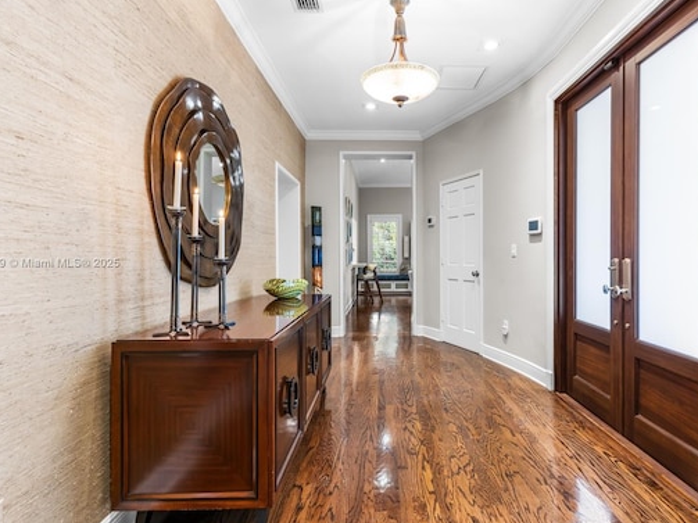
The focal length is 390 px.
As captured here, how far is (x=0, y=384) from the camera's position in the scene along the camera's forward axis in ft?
3.59

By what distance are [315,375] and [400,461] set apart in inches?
26.6

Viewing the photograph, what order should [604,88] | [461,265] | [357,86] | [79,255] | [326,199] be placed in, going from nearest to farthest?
1. [79,255]
2. [604,88]
3. [357,86]
4. [461,265]
5. [326,199]

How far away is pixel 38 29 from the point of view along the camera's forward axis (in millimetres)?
1201

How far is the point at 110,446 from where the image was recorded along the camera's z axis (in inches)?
58.2

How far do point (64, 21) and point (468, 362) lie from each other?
3657 mm

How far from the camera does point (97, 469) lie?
144cm

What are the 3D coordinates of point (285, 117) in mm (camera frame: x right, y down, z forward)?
(-628, -1473, 4101)

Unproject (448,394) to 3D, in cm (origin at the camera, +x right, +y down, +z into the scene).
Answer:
(77, 101, 291)

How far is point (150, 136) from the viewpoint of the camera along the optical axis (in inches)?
67.1

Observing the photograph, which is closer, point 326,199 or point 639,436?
point 639,436

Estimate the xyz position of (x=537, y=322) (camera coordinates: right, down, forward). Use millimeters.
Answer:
(1592, 511, 3155)

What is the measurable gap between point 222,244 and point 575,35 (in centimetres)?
272

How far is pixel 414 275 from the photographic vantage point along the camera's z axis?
515 cm

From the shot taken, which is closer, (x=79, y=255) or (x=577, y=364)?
(x=79, y=255)

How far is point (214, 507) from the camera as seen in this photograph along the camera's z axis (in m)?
1.41

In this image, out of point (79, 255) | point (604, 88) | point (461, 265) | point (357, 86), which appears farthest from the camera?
point (461, 265)

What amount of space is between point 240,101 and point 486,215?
8.31 ft

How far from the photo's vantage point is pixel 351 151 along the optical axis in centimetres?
519

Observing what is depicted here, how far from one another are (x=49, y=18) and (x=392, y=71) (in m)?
1.58

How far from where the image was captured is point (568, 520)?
1474mm

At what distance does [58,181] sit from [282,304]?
4.47 ft

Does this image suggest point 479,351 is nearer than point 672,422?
No
